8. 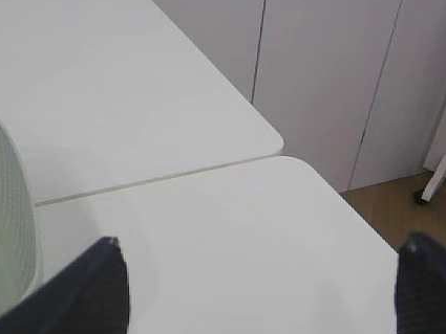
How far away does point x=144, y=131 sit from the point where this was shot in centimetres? 53.9
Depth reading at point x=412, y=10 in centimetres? 130.1
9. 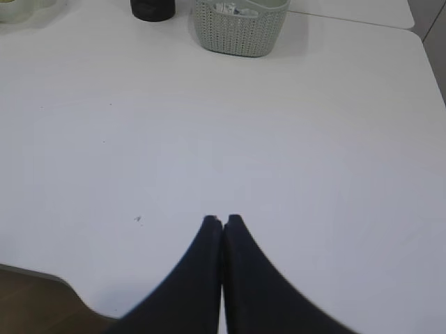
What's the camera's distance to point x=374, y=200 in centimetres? 39.7
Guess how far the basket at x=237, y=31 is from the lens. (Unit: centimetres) 52.3
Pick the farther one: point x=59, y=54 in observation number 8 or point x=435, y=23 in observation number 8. point x=435, y=23 in observation number 8
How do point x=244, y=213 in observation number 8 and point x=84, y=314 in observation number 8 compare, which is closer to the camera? point x=84, y=314 in observation number 8
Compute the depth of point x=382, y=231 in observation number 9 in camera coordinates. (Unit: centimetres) 37.2
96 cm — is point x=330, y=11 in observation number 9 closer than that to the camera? Yes.
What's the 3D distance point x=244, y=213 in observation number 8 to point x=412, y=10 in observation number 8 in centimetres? 107.8
